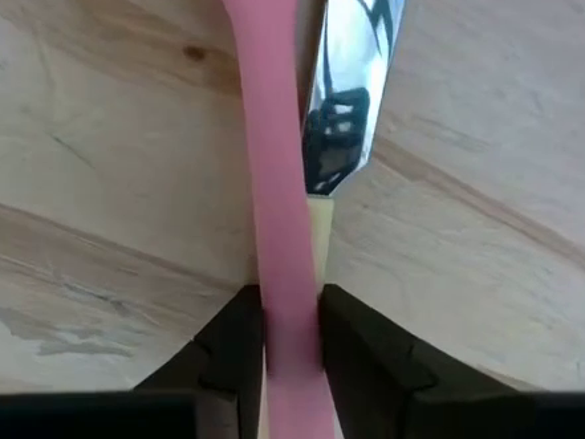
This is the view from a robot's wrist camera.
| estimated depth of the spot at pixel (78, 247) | 8.8 centimeters |
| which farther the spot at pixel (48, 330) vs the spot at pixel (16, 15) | The spot at pixel (48, 330) |
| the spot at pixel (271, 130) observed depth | 8.3 centimeters |
